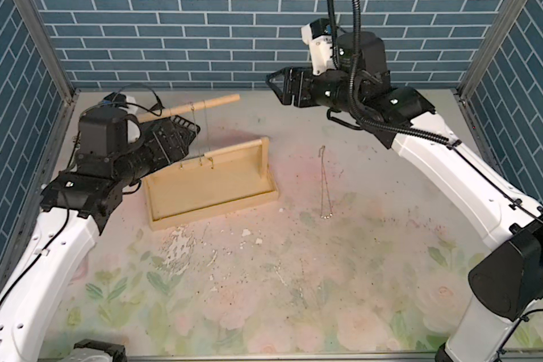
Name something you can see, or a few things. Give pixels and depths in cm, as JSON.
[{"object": "silver chain necklace", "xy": [326, 204], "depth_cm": 99.9}]
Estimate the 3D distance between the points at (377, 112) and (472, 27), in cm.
71.2
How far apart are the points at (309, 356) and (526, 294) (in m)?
0.466
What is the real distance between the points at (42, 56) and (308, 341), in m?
0.965
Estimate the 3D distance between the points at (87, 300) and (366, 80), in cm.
70.4
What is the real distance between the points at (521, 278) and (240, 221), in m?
0.613
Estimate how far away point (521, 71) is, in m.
1.025
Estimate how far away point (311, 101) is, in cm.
71.4
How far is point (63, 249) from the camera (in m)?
0.478
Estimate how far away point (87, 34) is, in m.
1.117
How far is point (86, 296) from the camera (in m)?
0.861
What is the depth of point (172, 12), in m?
1.064
